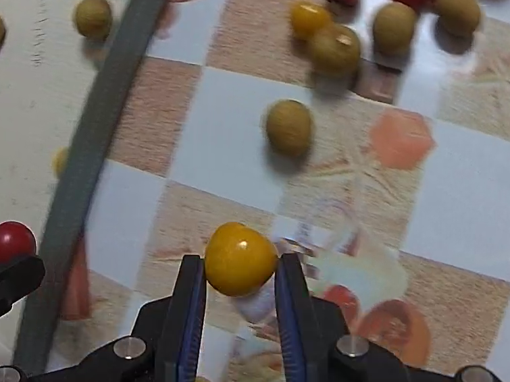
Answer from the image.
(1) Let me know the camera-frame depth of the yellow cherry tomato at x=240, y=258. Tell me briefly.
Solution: The depth of the yellow cherry tomato at x=240, y=258 is 11.3cm.
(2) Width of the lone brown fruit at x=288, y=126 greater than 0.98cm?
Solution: Yes.
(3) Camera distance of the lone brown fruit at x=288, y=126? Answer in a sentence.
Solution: The camera sees the lone brown fruit at x=288, y=126 at a depth of 18.7cm.
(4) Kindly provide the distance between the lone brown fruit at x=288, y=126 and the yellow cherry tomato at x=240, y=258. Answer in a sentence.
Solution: Between the lone brown fruit at x=288, y=126 and the yellow cherry tomato at x=240, y=258, the distance is 8.9cm.
